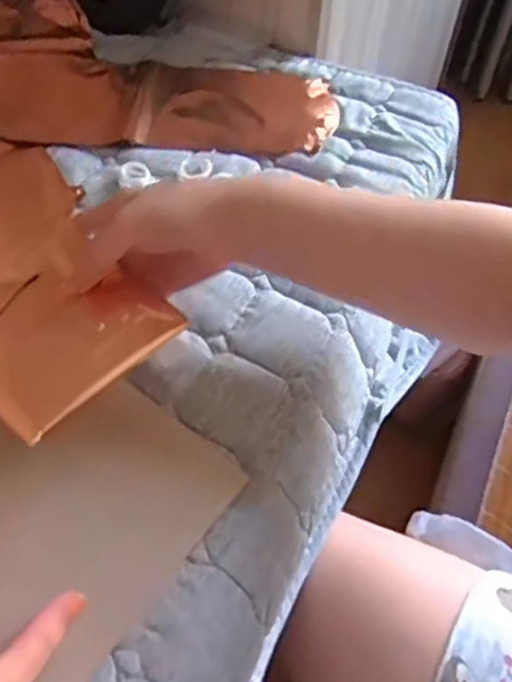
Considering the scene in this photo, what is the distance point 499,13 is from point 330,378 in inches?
53.11

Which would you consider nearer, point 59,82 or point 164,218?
point 164,218

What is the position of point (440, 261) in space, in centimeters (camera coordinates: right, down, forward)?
(10.7, -4.7, 37.7)

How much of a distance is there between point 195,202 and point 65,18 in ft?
1.434

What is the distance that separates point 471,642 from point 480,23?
4.569ft

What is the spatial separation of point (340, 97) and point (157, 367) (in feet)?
1.143

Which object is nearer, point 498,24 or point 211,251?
point 211,251

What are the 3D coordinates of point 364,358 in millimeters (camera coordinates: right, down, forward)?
(83, 13, 507)

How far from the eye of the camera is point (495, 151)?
4.921 feet

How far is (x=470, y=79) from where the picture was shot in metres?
1.616

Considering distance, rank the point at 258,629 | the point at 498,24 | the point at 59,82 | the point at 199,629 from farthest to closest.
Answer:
the point at 498,24 → the point at 59,82 → the point at 258,629 → the point at 199,629

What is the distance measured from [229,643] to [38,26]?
65.2 centimetres

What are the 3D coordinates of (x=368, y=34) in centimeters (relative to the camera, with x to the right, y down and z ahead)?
(15.1, -41.0, 84.2)

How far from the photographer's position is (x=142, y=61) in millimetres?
652

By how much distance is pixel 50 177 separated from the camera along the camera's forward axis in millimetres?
541

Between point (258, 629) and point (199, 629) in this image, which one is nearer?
point (199, 629)

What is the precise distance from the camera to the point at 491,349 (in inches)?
16.03

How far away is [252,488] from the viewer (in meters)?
0.414

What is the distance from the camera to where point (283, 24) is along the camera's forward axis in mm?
648

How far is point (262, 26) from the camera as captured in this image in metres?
0.651

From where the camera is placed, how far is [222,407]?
440mm

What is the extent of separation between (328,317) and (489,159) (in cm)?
120.1

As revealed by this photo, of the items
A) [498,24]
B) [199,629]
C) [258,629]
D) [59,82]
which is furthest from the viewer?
[498,24]
